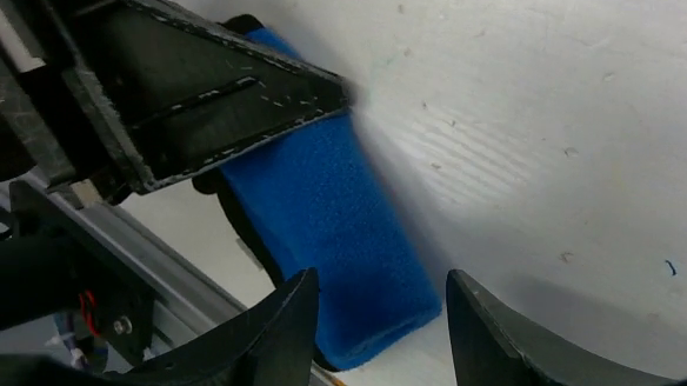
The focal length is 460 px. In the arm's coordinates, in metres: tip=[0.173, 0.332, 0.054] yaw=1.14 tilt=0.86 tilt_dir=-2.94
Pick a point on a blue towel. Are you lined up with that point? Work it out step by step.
Blue towel: at (318, 206)
Where the gripper would land if lowered vertically: (445, 250)
Gap right in the picture ≈ -0.043 m
Gap up in the picture ≈ 0.017 m
Picture right, in the arm's axes = (cos(yaw), sin(yaw)) = (cos(1.14), sin(1.14)) = (0.418, 0.909)
Picture up, in the arm's axes = (-sin(yaw), cos(yaw)) = (-0.909, 0.418)
Move = gap right × picture right + gap up × picture up = -0.043 × (0.418, 0.909) + 0.017 × (-0.909, 0.418) = (-0.033, -0.032) m
New position = tip + move = (0.173, 0.332) + (-0.033, -0.032) = (0.140, 0.300) m
Length of the move = √((-0.033)² + (-0.032)²) = 0.046 m
Lined up (within 0.02 m)? 0.046 ≥ 0.02, so no
